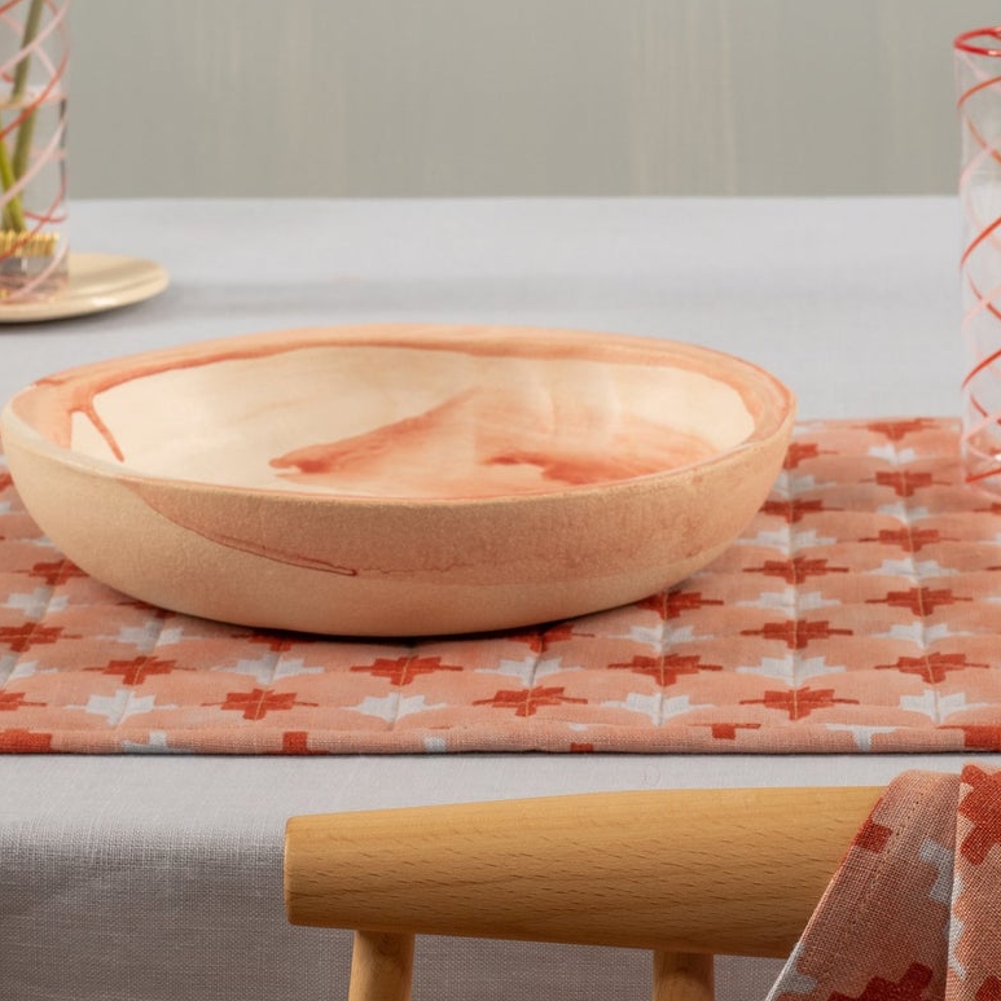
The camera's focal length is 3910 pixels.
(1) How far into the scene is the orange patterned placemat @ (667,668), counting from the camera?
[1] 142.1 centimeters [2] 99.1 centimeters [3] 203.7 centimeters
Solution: [2] 99.1 centimeters
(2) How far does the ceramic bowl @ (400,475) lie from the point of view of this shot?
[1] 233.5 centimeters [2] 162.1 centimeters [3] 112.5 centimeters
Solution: [3] 112.5 centimeters
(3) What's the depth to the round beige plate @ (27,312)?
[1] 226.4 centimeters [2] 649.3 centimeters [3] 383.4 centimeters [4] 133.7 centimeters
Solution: [4] 133.7 centimeters
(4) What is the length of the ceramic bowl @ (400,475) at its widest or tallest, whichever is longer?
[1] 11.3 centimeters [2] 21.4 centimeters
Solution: [2] 21.4 centimeters
